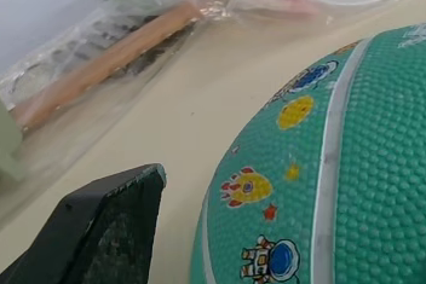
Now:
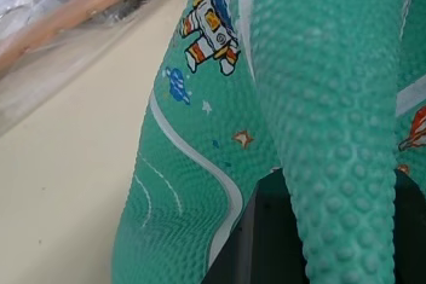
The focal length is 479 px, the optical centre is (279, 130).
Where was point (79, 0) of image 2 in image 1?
[102, 57]
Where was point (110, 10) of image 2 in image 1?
[129, 65]
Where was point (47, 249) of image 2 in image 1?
out of view
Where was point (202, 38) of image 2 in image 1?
moved
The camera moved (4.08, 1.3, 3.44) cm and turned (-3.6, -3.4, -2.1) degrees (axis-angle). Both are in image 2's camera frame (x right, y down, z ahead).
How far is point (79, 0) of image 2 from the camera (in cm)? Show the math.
Match in image 1: (102, 57)
Lens distortion: small
Corrected for the turn = (102, 57) rotated by (3.6, 3.4, 2.1) degrees = (135, 22)
Shift in x = 135 - 79 = 56 px
Pixels from centre = 135 - 279 = -144 px
Depth = (focal length * move right - pixels from centre * move ahead) / shift = (479 * 4.08 - (-144) * 3.44) / 56 = (1954.32 - (-495.36)) / 56 = 2449.68 / 56 = 43.7 cm
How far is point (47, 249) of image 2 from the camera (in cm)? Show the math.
Match in image 1: out of view, so can't triangulate
Depth by eye ≈ 24.5 cm
